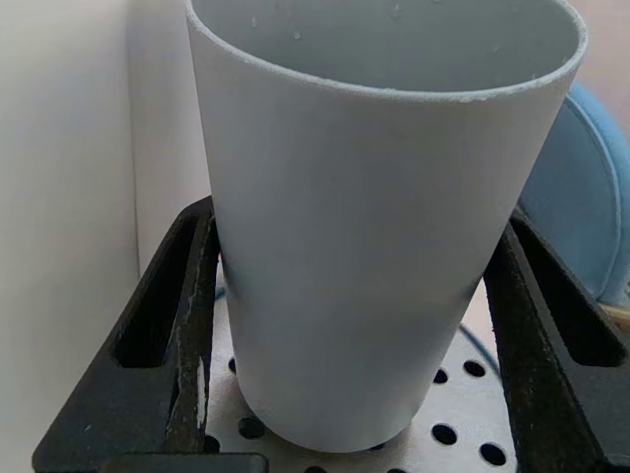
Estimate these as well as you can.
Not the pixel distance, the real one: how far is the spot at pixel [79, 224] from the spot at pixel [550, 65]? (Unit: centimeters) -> Best guess: 11.1 cm.
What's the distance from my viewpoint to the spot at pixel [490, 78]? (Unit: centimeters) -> 12.2 cm.
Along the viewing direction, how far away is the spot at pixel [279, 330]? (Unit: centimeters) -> Roughly 12.1 cm from the viewpoint.
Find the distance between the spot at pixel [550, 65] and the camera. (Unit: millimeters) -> I'd estimate 104 mm.
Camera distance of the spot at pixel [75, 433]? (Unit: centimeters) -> The depth is 7.4 cm.
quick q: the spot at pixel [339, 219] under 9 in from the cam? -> yes
